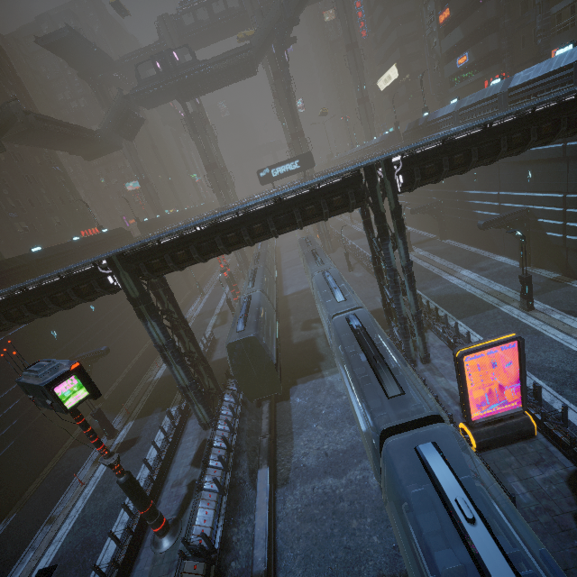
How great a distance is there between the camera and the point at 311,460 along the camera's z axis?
50.4ft

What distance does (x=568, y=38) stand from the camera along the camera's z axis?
2709 cm

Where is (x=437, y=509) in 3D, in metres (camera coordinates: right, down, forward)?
(4.12, 6.11, 7.96)

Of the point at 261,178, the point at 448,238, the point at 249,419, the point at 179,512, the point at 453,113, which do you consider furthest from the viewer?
the point at 261,178

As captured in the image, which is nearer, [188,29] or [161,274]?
[161,274]

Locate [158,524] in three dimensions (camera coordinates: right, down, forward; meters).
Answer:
(-5.68, 10.27, 12.57)

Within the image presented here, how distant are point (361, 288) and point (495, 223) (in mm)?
12612

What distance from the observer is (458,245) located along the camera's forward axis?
32219 millimetres

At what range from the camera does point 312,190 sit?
13.2 metres

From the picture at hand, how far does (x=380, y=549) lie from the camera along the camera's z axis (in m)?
11.0

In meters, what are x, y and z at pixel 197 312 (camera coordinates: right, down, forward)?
(-12.78, 3.37, 40.69)

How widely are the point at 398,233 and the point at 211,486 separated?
15.5m

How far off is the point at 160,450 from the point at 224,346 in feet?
38.3

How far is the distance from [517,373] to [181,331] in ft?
58.5

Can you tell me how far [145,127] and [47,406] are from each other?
80.0 metres

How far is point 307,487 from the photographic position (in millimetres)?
14117

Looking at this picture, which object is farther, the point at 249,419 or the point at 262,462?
the point at 249,419

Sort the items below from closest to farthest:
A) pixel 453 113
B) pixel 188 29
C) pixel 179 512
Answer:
pixel 179 512 < pixel 453 113 < pixel 188 29

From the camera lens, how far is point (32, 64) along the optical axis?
222ft

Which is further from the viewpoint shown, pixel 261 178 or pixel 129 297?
pixel 261 178

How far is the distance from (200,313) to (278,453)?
2690cm

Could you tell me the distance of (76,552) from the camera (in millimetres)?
13766

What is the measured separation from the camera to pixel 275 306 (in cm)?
2847
